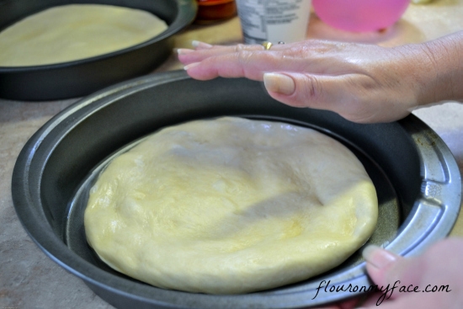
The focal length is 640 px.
Q1. closer one? the spot at pixel (x=64, y=199) / the spot at pixel (x=286, y=263)
Answer in a sentence.
A1. The closer one is the spot at pixel (x=286, y=263).

Q2. So how far away from us is the raw pizza dough at pixel (x=231, y=205) in this picture, in centimetres? Tell me briefly.
A2. About 39.9 cm from the camera.

Q3. Estimate the distance that separates the raw pizza dough at pixel (x=231, y=205) and the spot at pixel (x=252, y=224). Give it in centimetres. Tell me briefly.
A3. About 2.1 cm apart.

